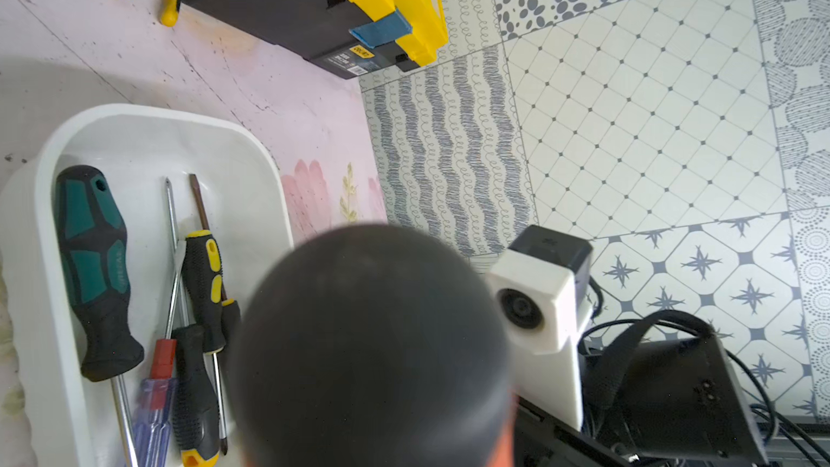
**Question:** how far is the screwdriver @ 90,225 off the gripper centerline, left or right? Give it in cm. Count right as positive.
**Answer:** -15.3

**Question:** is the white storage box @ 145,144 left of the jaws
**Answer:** Yes.

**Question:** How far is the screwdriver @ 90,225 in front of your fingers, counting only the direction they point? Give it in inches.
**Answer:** 4.1

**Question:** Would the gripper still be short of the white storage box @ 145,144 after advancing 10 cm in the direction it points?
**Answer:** Yes.

